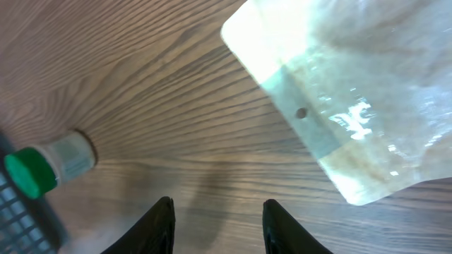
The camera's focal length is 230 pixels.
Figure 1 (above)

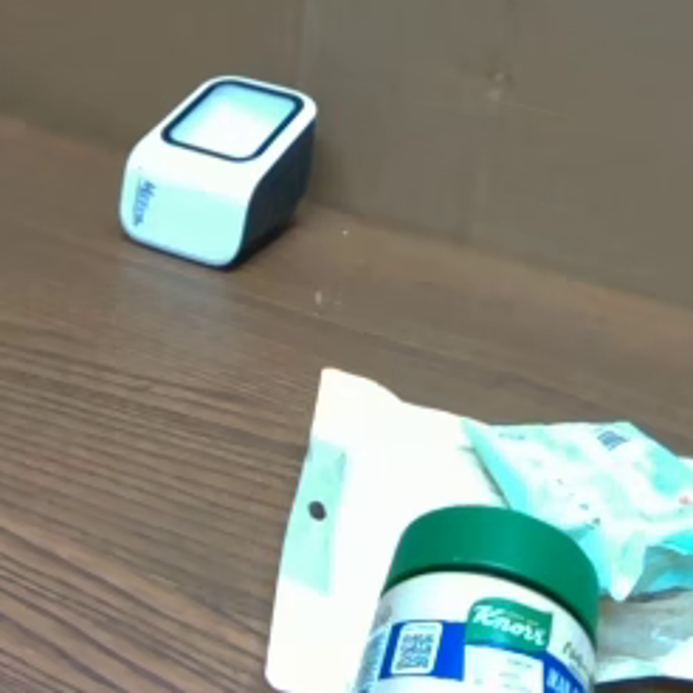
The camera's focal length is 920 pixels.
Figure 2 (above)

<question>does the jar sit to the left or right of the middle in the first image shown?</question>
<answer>left</answer>
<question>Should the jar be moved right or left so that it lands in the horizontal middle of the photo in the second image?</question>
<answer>left</answer>
